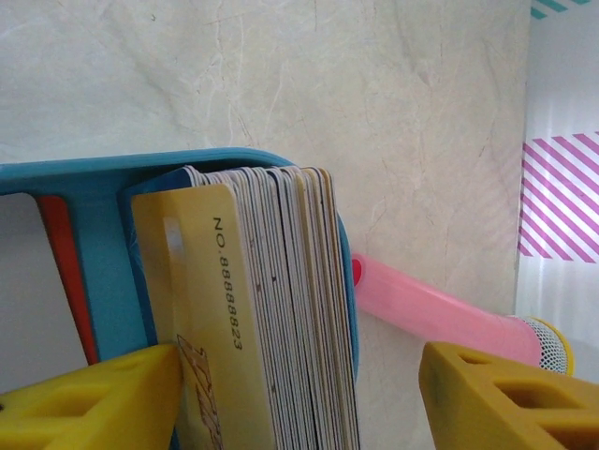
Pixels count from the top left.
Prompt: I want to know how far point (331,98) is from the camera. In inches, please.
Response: Roughly 6.5 inches from the viewpoint.

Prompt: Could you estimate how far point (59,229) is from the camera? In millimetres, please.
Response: Around 101 millimetres.

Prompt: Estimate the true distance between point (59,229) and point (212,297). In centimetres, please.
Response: About 5.6 centimetres apart.

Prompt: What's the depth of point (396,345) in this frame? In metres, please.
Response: It's roughly 0.200 metres from the lens.

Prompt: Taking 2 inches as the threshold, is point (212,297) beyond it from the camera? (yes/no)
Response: Yes.

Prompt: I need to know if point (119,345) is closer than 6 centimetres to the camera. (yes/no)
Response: No.

